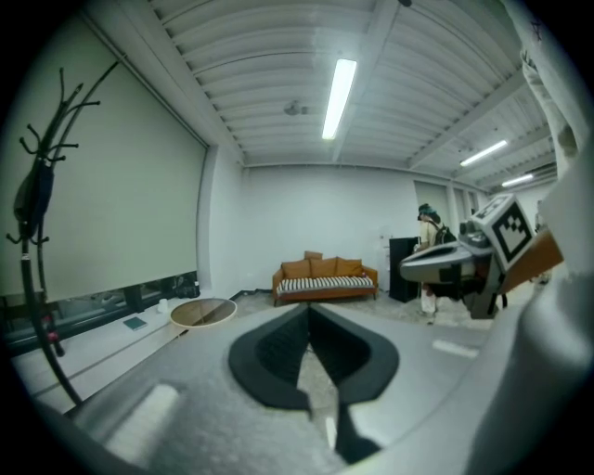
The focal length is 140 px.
Q1. The point at (250, 206) or the point at (194, 288), farther from camera? Answer in a sentence.
A1. The point at (250, 206) is farther.

Q2. Estimate the distance that separates the point at (416, 175) and the point at (247, 285). Give it in m. Answer in a sentence.
A2. It comes to 4.75m.

Q3. What's the z-distance of the point at (262, 293) from the camera, in m? Tell me briefly.
A3. Close to 2.62m.

